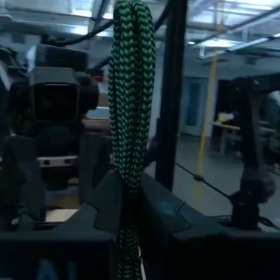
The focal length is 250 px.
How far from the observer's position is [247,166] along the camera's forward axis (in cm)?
65.8

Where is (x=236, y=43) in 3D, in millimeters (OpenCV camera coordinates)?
(1835, -1860, 5142)

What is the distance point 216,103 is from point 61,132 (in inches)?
211.86

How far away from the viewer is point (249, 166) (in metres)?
0.654

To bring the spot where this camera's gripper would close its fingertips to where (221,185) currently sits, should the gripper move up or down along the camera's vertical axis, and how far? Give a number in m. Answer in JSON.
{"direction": "down", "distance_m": 0.639}

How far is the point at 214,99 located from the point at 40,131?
5.298 meters

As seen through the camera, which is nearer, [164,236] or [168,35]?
[164,236]

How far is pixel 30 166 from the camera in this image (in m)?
0.204

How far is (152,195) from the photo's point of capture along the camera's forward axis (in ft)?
0.270

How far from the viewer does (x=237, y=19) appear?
4.450 meters

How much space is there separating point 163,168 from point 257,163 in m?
0.233

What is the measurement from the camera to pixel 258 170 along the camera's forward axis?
640 millimetres

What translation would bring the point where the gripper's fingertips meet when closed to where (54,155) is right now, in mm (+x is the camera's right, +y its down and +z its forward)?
(-82, -5, 136)

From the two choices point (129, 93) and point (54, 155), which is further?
point (54, 155)

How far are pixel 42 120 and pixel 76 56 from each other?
0.334 ft

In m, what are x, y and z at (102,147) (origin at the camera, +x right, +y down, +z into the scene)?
(-0.039, 0.008, 0.254)

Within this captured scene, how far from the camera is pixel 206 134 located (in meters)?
5.288

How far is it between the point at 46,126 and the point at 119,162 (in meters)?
0.177

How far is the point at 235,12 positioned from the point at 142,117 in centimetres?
492.1

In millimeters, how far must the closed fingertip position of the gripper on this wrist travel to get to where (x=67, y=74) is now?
182

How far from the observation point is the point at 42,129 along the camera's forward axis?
9.71 inches

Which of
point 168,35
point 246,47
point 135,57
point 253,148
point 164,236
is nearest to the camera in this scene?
point 164,236

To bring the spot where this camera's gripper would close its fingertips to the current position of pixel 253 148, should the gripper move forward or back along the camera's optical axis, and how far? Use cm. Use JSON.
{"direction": "forward", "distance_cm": 53.2}

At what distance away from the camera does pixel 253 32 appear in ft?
16.106

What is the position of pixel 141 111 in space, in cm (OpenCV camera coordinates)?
(0.0, -1.0, 9.1)

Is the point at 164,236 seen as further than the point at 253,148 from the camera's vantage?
No

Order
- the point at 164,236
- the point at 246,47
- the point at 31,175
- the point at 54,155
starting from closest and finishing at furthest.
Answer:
the point at 164,236
the point at 31,175
the point at 54,155
the point at 246,47
